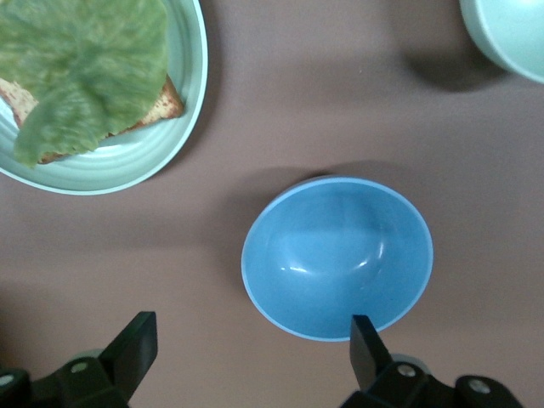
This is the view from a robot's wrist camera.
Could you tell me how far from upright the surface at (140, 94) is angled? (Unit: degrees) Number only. 69
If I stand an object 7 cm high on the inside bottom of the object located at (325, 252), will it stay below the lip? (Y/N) N
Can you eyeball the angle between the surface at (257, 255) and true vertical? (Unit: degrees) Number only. 22
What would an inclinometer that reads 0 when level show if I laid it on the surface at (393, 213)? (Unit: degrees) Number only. 65
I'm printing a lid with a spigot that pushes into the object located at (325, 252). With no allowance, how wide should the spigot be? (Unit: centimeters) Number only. 13
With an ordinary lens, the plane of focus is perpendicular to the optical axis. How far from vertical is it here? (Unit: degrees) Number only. 68
